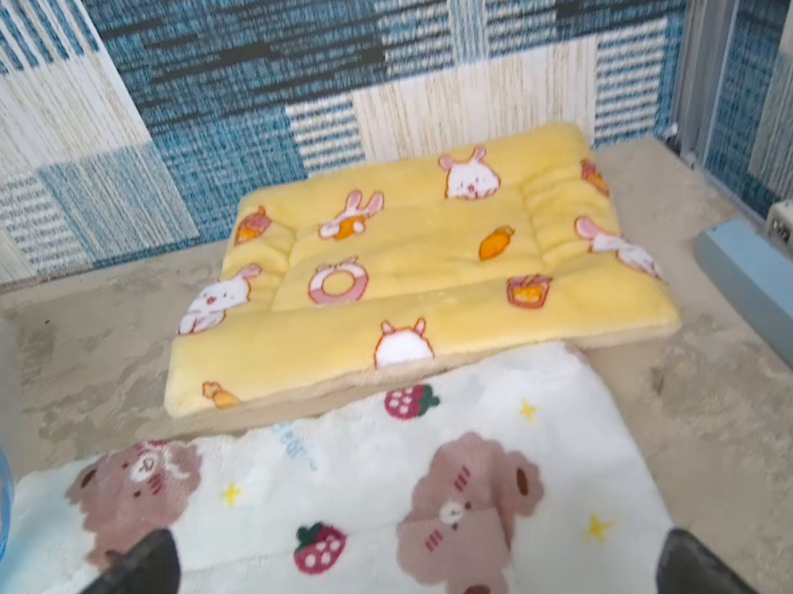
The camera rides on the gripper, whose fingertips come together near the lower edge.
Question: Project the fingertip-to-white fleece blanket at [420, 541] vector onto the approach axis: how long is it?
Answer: 0.104 m.

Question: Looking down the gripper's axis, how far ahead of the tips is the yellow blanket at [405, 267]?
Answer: Roughly 0.299 m.

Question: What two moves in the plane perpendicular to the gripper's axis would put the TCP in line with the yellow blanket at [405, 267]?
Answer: It's 0.015 m to the left and 0.074 m down in the gripper's frame.

